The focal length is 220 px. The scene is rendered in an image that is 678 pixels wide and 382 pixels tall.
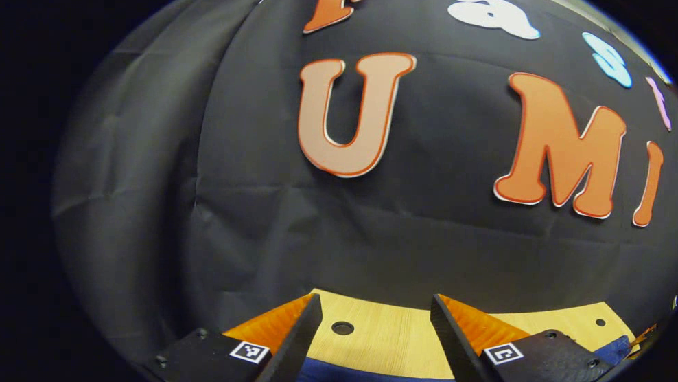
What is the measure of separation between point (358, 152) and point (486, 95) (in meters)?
0.27

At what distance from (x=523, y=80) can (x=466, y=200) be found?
11.57 inches

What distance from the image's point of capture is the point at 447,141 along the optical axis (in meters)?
0.34

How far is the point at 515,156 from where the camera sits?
0.950ft

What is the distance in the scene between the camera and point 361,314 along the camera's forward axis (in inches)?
19.85

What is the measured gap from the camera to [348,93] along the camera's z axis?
410 mm

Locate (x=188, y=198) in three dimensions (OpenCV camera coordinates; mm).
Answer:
(-426, 15, 510)

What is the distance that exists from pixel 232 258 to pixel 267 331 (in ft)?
1.93

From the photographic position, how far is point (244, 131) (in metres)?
0.50

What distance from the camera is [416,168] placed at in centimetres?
37.1

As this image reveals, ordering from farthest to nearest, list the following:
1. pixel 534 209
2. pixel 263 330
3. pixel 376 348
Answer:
pixel 376 348, pixel 534 209, pixel 263 330

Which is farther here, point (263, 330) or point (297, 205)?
point (297, 205)

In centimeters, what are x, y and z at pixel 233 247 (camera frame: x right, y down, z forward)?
(-31.9, 18.0, 58.0)

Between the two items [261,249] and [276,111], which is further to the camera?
[261,249]

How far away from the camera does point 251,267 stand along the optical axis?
600 millimetres

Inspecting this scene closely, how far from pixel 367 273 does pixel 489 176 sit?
377 mm

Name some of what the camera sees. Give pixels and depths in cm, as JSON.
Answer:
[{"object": "black cloth wall", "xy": [378, 242], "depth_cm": 45.3}, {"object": "table", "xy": [385, 341], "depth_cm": 39.4}]

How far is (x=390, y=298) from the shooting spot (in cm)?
50.8
